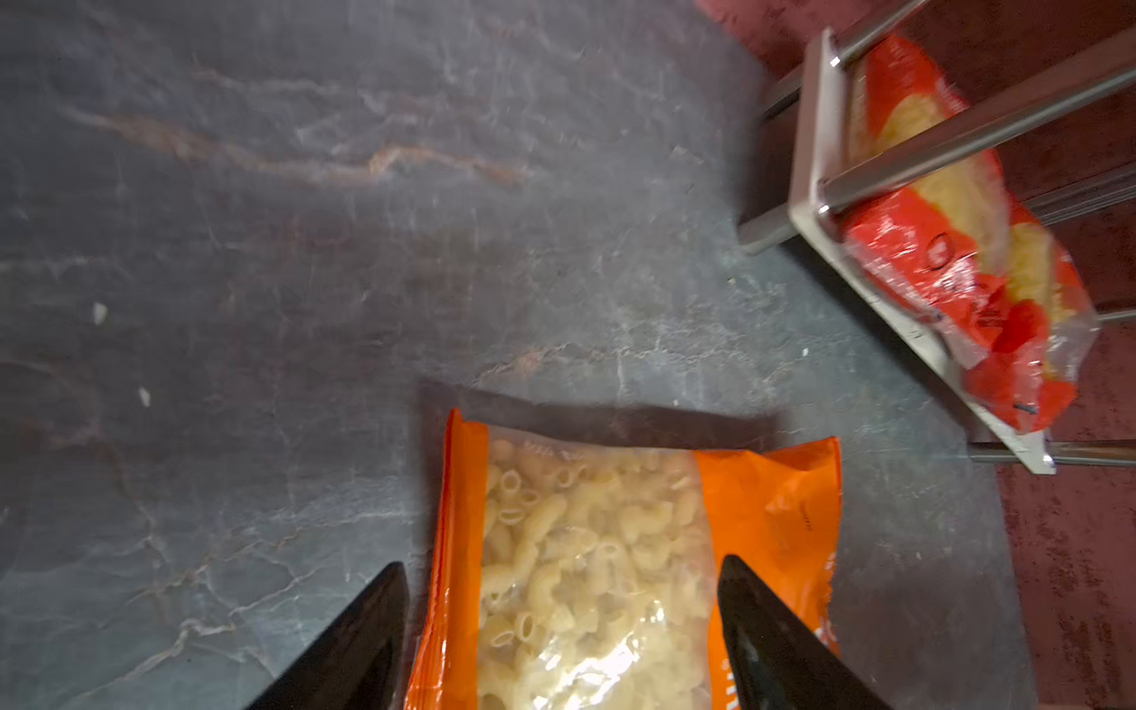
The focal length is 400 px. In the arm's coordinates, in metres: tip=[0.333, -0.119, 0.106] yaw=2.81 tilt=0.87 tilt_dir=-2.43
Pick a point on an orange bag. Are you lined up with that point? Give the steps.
Orange bag: pixel (586, 541)
Spot straight below the gripper: (476, 543)
Gap right in the image ≈ 0.046 m
Gap up in the image ≈ -0.003 m
Image right, in the arm's axes = (cos(yaw), sin(yaw)) = (cos(2.81), sin(2.81)) = (-0.946, 0.326)
Image up, in the arm's axes = (-sin(yaw), cos(yaw)) = (-0.326, -0.946)
Move = gap right × image right + gap up × image up = 0.046 × (-0.946, 0.326) + (-0.003) × (-0.326, -0.946) = (-0.043, 0.018) m
Goal = tip + move = (0.333, -0.119) + (-0.043, 0.018) = (0.290, -0.101) m
Length of the move = √((-0.043)² + 0.018²) = 0.047 m
Lined up (within 0.02 m)? 0.047 ≥ 0.02, so no
